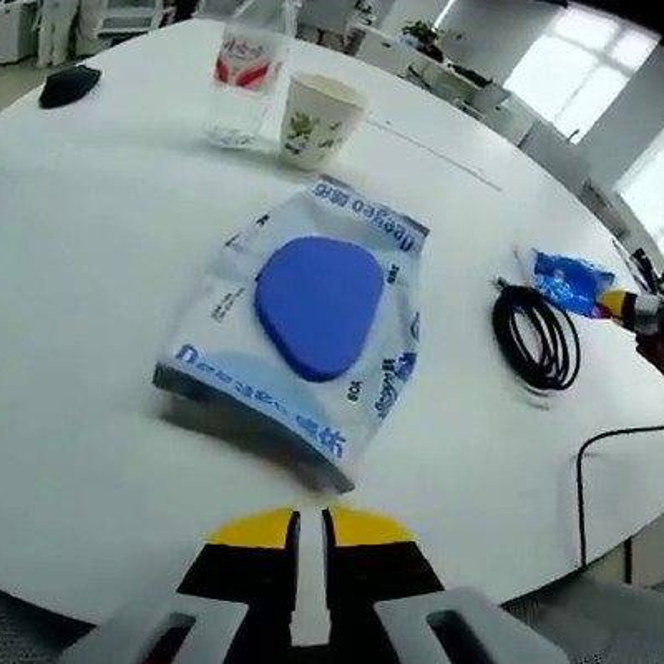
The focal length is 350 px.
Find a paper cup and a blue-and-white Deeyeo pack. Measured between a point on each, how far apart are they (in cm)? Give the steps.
Paper cup: at (324, 108), depth ≈ 23.0 cm
Blue-and-white Deeyeo pack: at (297, 324), depth ≈ 19.1 cm
Offset in the image plane ≈ 18.1 cm
Depth offset = 23.0 - 19.1 = 3.9 cm
Distance = sqrt(offset in the image plane^2 + depth offset^2) = sqrt(18.1^2 + 3.9^2) = 18.5 cm
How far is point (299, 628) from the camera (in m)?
0.13
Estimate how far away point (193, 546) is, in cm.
13.1
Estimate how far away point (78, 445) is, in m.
0.13
